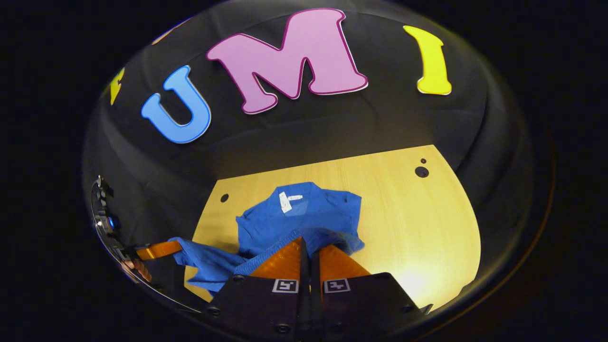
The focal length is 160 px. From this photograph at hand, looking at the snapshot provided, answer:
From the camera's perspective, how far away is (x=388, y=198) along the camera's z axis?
1.364 feet

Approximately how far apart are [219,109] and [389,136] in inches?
22.82

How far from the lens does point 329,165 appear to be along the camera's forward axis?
601 mm

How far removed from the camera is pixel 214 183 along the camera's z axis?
2.613 feet

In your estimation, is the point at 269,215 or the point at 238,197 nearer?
the point at 269,215

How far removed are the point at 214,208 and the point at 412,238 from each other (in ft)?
2.65

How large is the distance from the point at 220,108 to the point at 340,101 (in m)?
0.36

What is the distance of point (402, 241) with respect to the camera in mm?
306

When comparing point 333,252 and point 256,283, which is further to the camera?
point 333,252

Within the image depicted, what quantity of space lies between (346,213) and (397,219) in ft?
0.50

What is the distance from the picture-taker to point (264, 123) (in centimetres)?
44.4

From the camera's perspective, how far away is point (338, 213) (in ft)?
1.41

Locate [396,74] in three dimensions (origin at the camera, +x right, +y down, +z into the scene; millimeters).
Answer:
(241, -299, 260)

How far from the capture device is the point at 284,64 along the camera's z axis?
272 mm

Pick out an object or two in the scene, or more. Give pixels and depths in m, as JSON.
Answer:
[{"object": "garment", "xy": [304, 213], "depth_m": 0.473}, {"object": "table", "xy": [418, 223], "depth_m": 0.321}]

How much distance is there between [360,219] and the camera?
0.40 meters

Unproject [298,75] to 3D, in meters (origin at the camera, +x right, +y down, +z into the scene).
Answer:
(-0.016, -0.275, 0.301)

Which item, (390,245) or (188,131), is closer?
(390,245)
